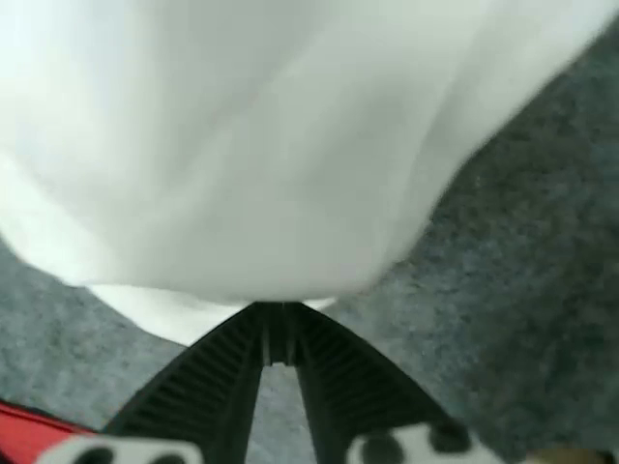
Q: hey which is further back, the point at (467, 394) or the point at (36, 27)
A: point at (467, 394)
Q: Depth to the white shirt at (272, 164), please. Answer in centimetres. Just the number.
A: 13.7
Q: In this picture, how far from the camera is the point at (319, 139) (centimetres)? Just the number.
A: 13.4
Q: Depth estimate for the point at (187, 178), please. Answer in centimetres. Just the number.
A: 13.9
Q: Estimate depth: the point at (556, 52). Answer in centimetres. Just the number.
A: 11.0
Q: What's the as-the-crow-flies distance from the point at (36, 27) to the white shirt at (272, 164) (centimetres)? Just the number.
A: 7.5
